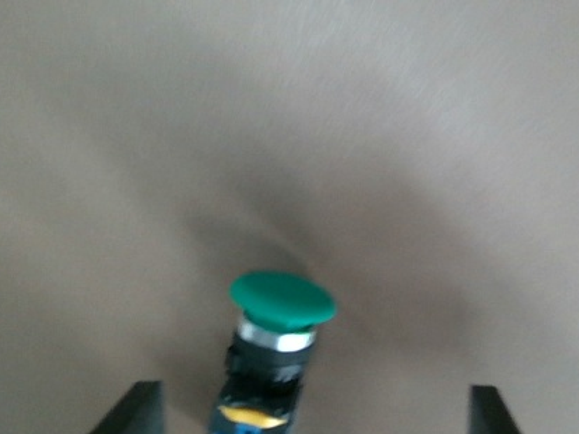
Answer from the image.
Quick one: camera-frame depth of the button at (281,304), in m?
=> 0.197
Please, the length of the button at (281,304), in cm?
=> 4.0
